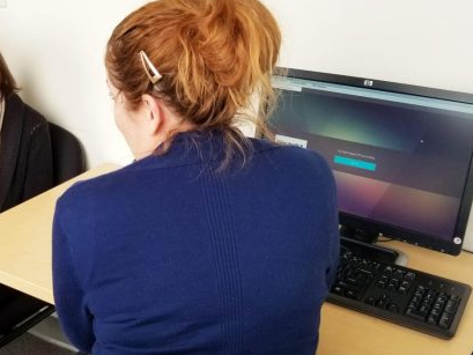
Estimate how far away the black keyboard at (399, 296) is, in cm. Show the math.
Opposite edges: (337, 271), (462, 316)
Real size ~ 25.8 cm
Size in pixels = sqrt((462 - 337)**2 + (316 - 271)**2) = 133 px
Focal length ~ 600 px
Distance from the camera = focal length * real size / size in pixels = 600 * 25.8 / 133 = 116.4 cm
